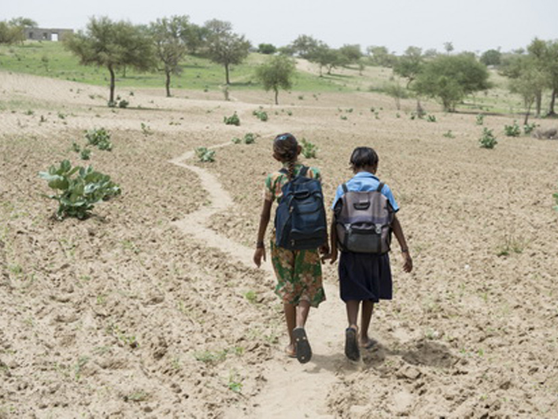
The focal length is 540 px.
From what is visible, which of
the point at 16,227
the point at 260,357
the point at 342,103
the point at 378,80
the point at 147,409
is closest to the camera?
the point at 147,409

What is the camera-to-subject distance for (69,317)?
18.6 ft

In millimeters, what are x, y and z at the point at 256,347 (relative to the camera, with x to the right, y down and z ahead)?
(-219, 1327, 5177)

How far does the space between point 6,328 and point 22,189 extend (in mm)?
6401

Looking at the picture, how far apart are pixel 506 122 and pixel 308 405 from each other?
115ft

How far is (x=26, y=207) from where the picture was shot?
9.65 meters

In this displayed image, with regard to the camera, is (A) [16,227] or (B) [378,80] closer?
(A) [16,227]

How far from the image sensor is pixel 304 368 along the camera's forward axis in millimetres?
4823

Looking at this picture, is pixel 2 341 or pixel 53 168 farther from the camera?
pixel 53 168

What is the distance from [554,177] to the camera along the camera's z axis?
14688mm

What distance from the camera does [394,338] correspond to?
5.38m

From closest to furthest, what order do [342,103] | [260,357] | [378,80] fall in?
[260,357], [342,103], [378,80]

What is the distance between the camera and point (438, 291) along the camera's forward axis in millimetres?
6556

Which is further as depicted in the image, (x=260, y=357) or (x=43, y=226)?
(x=43, y=226)

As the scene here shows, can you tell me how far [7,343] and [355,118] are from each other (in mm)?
30525

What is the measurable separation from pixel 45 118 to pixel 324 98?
3142 centimetres

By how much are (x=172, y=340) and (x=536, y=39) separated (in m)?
53.9

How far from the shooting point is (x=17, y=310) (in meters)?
5.70

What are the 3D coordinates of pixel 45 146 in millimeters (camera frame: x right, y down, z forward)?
(-7235, -1962, 16709)

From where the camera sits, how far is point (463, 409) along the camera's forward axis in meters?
3.96

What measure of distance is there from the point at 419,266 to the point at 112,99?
30558 millimetres

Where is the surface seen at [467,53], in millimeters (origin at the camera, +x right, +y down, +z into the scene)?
(19928, -16399, 56710)

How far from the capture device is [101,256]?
758cm
